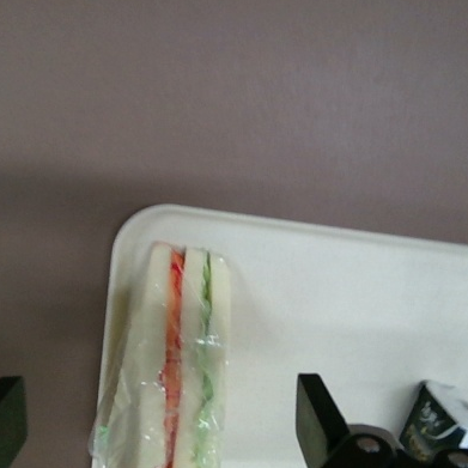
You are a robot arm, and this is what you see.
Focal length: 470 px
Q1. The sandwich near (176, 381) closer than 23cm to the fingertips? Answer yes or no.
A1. Yes

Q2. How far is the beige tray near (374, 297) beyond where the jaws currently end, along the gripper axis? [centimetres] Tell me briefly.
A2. Close to 13.4cm.

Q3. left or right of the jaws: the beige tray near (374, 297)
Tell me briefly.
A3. The beige tray near (374, 297)? right.

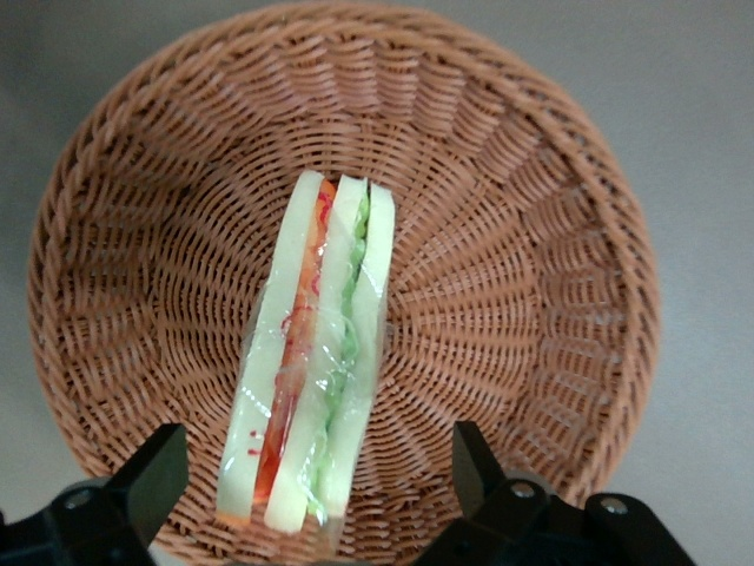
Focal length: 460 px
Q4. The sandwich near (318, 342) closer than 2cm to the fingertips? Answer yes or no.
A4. No

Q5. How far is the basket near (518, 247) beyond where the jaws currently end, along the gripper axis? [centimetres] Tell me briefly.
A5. Close to 8.6cm.

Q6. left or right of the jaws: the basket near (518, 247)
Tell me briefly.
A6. The basket near (518, 247)? right.

